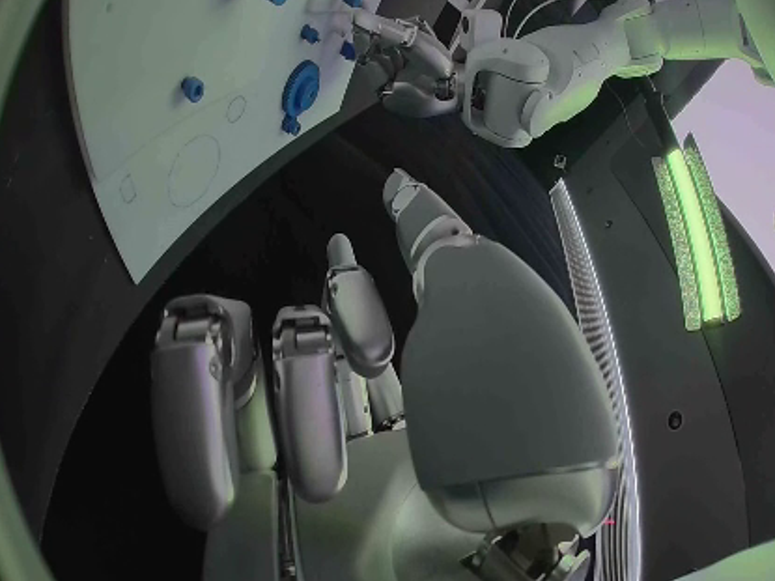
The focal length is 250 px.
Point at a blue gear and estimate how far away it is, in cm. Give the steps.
Location: (301, 86)
Endpoints: (287, 131), (310, 62)
Apparent size = √((310 - 287)² + (131 - 62)²) = 73 px
Real size ≈ 7.5 cm
Depth = focal length × real size / apparent size = 250 × 7.5 / 73 = 25.7 cm
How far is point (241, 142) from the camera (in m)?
0.22
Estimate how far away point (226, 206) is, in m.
0.26
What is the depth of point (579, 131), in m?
2.32
